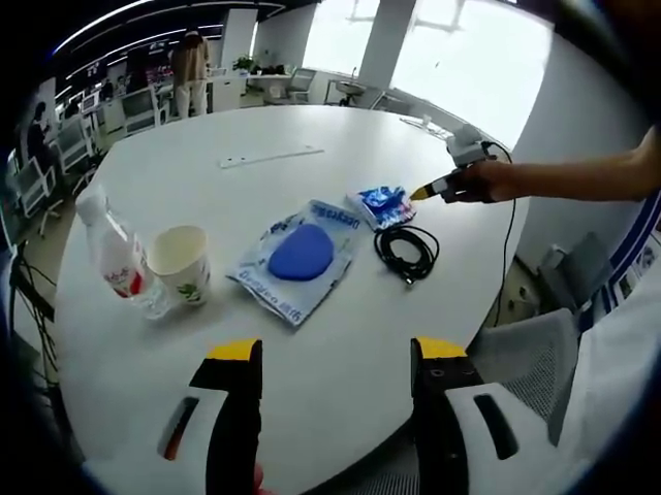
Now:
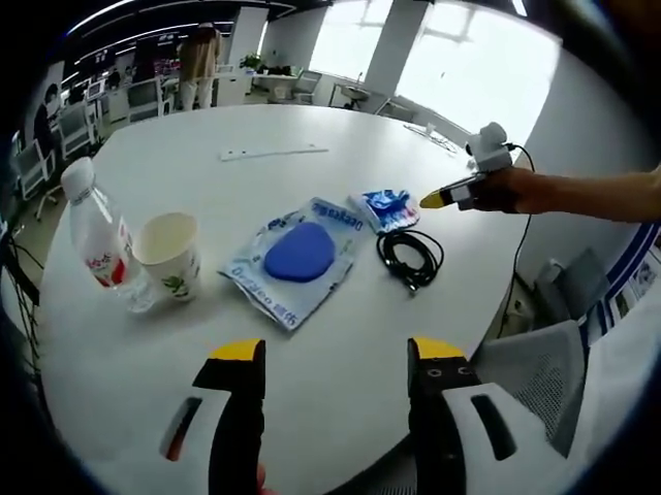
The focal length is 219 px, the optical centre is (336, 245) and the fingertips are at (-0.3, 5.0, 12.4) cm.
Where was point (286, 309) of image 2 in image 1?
[291, 307]
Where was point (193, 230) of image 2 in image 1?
[203, 241]
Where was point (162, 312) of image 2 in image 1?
[177, 317]
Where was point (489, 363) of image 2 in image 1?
[486, 352]
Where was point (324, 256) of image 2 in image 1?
[324, 255]
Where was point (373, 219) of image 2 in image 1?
[369, 217]
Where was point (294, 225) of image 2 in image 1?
[295, 227]
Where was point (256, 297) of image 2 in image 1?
[263, 297]
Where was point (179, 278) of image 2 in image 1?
[192, 285]
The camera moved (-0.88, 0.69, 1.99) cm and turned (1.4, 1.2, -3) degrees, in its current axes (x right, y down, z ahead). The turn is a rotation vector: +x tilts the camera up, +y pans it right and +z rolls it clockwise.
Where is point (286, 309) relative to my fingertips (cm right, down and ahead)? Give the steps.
Match in image 1: (291, 307)
Lens distortion: small
Corrected for the turn = (291, 307) rotated by (-1.4, -1.2, 3) degrees = (282, 311)
Parallax in x = 282 − 286 = -4 px, too small to triangulate
Depth by eye ≈ 22.2 cm
Right of the camera ≈ -5.3 cm
Down from the camera ≈ 6.8 cm
Offset = (right, down, depth) − fingertips = (-5.3, 6.8, 22.2) − (-0.3, 5.0, 12.4) = (-5.0, 1.8, 9.8) cm
Would closing now pinch that exact spot? no
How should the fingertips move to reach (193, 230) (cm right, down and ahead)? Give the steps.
Match in image 1: (203, 241)
Lens distortion: too large to triangulate
Depth by eye ≈ 17.6 cm
Right of the camera ≈ -13.7 cm
Down from the camera ≈ -1.5 cm
Offset = (right, down, depth) − fingertips = (-13.7, -1.5, 17.6) − (-0.3, 5.0, 12.4) = (-13.4, -6.5, 5.2) cm
Would closing now pinch that exact spot? no
